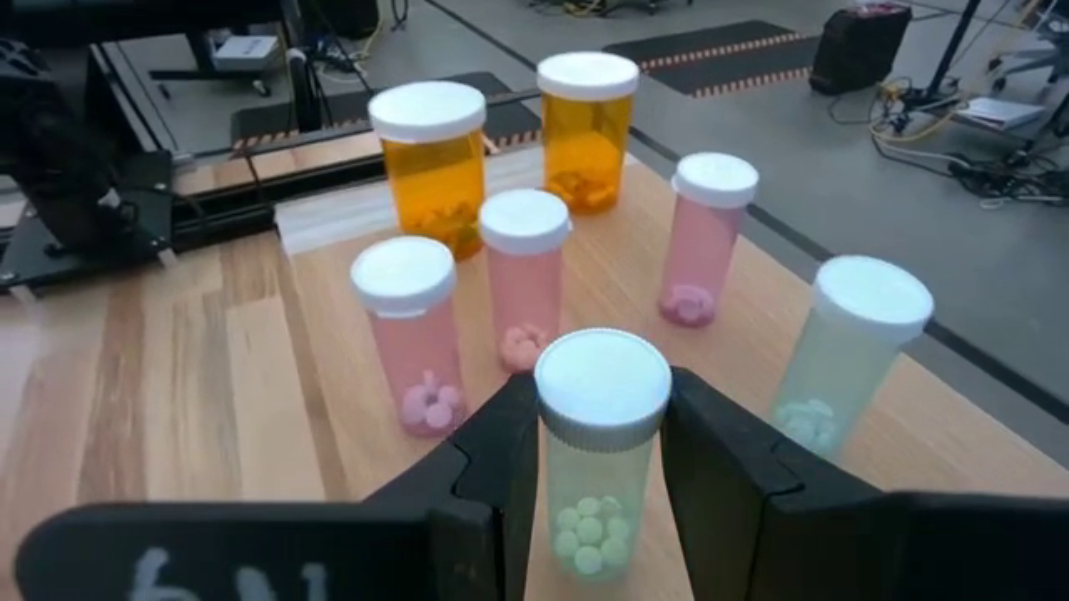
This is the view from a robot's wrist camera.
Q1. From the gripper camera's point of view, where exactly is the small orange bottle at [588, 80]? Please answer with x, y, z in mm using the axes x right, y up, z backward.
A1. (20, 95, -231)

